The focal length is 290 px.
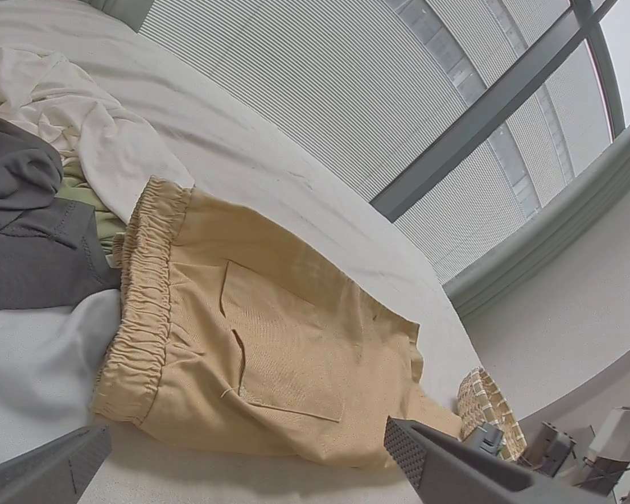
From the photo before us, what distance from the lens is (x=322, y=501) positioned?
0.201 meters

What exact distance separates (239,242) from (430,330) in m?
0.678

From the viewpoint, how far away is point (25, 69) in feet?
0.526

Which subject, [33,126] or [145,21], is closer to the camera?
[33,126]

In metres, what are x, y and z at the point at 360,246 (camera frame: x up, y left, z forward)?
(0.015, -0.112, 0.736)

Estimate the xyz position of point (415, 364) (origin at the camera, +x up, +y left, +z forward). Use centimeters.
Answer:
(-16.9, -16.1, 43.9)

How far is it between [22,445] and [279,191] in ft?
1.761

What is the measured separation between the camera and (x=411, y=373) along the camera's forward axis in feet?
1.382

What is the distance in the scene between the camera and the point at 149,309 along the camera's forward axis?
0.141 m

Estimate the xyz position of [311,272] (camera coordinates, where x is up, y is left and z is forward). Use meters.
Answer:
(-0.020, 0.004, 0.291)

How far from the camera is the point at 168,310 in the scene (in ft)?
0.500

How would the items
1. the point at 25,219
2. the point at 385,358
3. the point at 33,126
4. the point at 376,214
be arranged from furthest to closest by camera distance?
the point at 376,214
the point at 385,358
the point at 33,126
the point at 25,219

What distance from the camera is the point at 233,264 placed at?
0.233 metres

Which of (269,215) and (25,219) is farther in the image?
(269,215)

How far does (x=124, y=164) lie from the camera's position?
239mm

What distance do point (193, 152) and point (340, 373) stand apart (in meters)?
0.372

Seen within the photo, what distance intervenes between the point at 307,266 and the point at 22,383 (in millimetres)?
243

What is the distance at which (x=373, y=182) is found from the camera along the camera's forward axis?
1.490m

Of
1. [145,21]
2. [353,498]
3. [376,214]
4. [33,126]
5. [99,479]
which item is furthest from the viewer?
[376,214]

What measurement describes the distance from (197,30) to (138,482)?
1272 millimetres

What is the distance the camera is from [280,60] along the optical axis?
1042 millimetres

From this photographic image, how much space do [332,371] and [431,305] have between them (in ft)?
2.580
